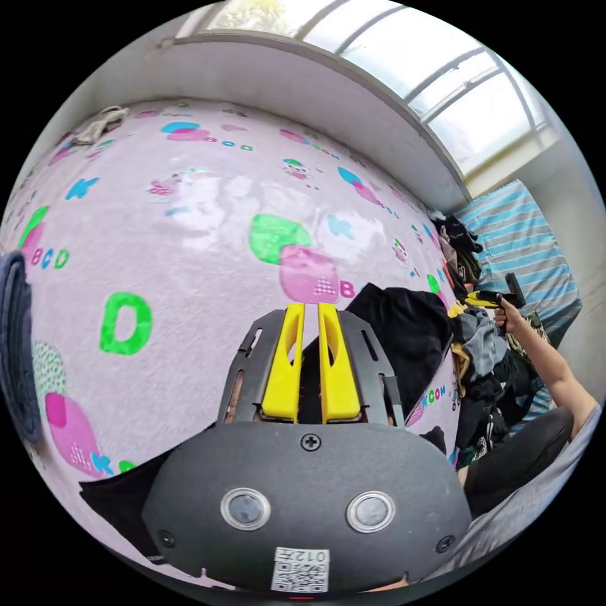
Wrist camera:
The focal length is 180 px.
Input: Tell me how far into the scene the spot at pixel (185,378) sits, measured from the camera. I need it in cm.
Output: Roughly 20.4 centimetres.
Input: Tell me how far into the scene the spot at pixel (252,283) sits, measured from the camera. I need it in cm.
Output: Roughly 30.3 centimetres.
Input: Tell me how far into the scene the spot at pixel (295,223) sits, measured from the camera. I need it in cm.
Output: Roughly 40.8 centimetres.
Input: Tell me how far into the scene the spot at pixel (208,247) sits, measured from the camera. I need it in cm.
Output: Roughly 28.4 centimetres.
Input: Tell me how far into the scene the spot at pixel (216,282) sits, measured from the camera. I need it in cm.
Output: Roughly 27.3 centimetres.
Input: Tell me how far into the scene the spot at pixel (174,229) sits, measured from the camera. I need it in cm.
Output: Roughly 26.0 centimetres.
